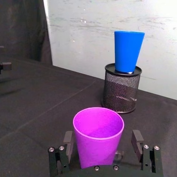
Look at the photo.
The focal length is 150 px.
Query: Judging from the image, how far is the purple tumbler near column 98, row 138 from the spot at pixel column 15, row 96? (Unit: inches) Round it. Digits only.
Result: 13
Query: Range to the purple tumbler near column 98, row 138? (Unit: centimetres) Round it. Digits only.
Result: 15
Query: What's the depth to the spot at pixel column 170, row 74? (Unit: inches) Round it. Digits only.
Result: 25
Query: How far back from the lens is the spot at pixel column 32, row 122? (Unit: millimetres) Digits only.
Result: 300
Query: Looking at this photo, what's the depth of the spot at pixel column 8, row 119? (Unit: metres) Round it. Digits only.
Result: 0.31
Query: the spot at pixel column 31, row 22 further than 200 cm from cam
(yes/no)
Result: No.
